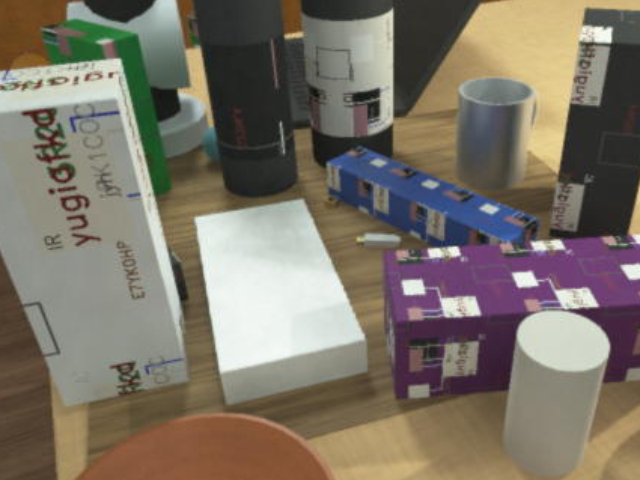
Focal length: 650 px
Taking depth into account, the box at x=76, y=223 and the bottle at x=241, y=36 are 10.3 inches apart.
In the real scene, the cylinder at x=553, y=391 and point x=506, y=182 are separated by 13.3 inches, point to point.
Out of the bottle at x=241, y=36 and point x=33, y=227, closest to the camera is point x=33, y=227.
